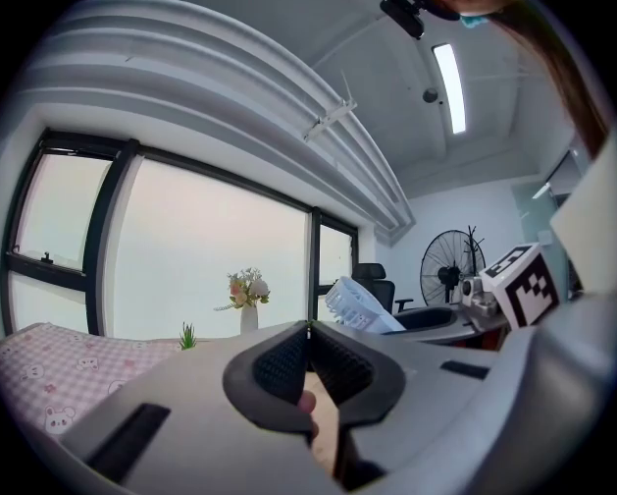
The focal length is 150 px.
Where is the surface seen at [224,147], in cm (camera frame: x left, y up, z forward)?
(53.1, 62.9, 75.4)

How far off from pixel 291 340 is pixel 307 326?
1.9 centimetres

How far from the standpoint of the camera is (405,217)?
2.281 m

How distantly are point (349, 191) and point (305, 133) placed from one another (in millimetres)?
901

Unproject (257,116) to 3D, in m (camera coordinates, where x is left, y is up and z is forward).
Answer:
(0.344, 0.885, 0.775)

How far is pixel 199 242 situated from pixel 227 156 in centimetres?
61.6

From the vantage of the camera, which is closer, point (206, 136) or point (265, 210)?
point (206, 136)

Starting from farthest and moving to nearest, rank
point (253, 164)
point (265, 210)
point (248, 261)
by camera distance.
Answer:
1. point (265, 210)
2. point (248, 261)
3. point (253, 164)

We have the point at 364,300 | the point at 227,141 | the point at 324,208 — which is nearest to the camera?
the point at 364,300

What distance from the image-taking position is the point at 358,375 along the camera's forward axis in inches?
2.22

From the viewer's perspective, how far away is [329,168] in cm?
130.6

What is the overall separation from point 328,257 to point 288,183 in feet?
3.212

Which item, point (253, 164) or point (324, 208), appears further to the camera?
point (324, 208)

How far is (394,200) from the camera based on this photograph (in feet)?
6.144

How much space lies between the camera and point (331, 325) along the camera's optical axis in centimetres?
9.8

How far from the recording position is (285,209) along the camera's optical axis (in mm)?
1446

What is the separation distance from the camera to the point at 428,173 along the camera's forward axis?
2.322 meters

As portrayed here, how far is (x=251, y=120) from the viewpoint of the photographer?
79.4cm

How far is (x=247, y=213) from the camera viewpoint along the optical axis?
1.164 meters

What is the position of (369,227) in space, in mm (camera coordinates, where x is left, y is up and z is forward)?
(-912, 303, 2113)

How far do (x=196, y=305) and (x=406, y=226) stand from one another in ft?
10.714

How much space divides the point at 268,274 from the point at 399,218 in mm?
2363

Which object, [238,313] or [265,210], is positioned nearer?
[238,313]
